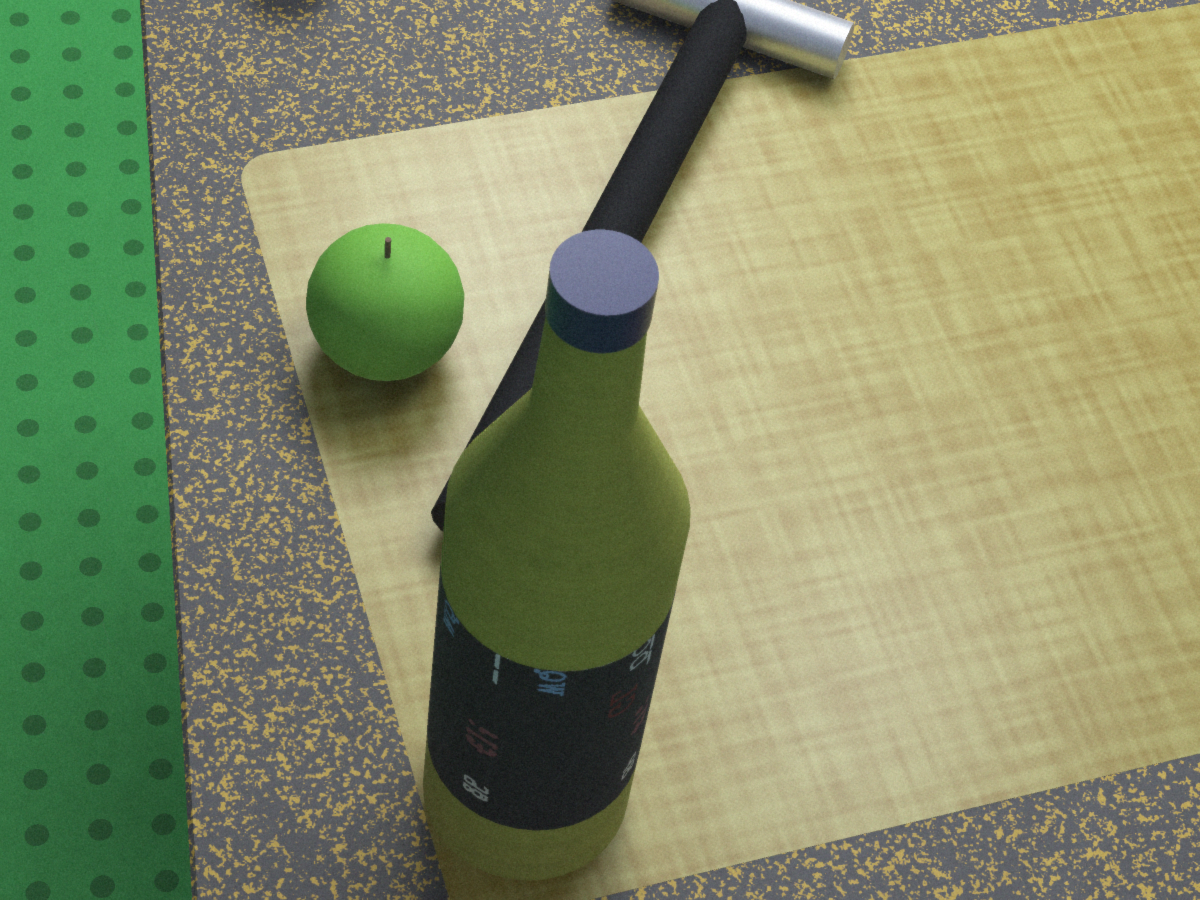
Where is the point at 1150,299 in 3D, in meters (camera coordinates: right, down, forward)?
(0.238, -0.065, 1.105)

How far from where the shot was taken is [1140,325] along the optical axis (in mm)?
1096

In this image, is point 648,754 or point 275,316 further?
point 275,316

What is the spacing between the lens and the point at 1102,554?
40.36 inches

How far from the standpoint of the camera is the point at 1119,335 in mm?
1092

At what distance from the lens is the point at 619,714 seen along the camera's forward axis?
836mm

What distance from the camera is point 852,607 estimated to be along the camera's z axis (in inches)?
39.35

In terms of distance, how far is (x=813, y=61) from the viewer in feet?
3.77

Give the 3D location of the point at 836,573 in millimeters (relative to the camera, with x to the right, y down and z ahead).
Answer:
(93, 49, 1008)

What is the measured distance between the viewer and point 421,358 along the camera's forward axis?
101.2 centimetres

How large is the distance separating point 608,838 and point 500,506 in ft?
0.68

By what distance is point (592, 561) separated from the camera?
2.491ft

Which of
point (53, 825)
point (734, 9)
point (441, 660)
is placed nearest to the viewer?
point (441, 660)

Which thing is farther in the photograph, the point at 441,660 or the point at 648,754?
the point at 648,754

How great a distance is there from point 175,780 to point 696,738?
2.363 feet

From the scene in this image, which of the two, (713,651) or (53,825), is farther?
(53,825)

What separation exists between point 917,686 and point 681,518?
232 millimetres

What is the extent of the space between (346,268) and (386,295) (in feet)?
0.07

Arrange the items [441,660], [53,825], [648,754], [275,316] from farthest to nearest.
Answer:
1. [53,825]
2. [275,316]
3. [648,754]
4. [441,660]

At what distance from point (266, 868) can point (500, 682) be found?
15.4 cm

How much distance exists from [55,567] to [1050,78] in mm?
802

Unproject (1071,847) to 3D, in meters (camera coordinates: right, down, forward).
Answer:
(0.175, 0.148, 0.948)

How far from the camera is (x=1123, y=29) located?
1199mm
